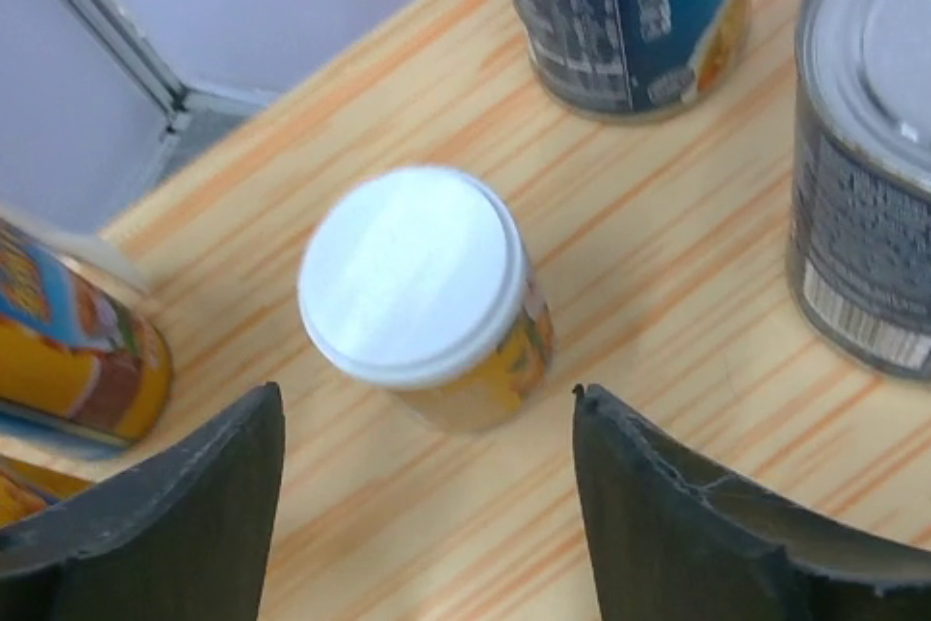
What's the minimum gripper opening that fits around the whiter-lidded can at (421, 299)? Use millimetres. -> 85 millimetres
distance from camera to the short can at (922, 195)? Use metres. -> 0.140 metres
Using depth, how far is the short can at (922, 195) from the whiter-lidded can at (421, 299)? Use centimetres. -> 11.9 centimetres
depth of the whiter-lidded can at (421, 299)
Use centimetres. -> 20.9 centimetres
